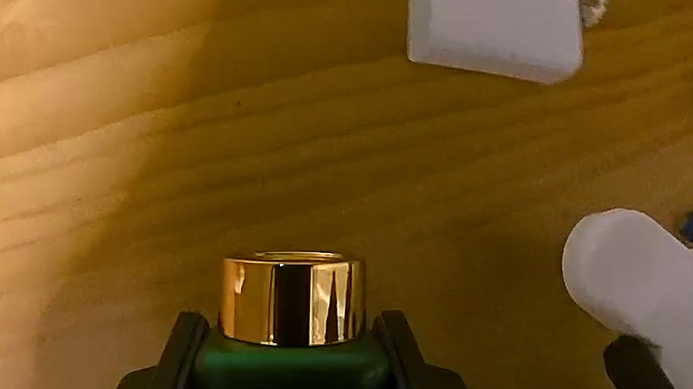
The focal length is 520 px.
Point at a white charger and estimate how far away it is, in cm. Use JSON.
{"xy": [490, 3], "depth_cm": 14.7}
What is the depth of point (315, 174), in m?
0.170
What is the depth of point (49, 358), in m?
0.163
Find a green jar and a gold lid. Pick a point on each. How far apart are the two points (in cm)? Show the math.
Green jar: pixel (293, 386), depth: about 8.8 cm
Gold lid: pixel (278, 298), depth: about 9.3 cm
Gap across the image: about 1.5 cm
Depth gap = 9.3 - 8.8 = 0.5 cm
Straight-line distance = sqrt(gap across the image^2 + depth gap^2) = sqrt(1.5^2 + 0.5^2) = 1.6 cm
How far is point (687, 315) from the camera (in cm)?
11.1
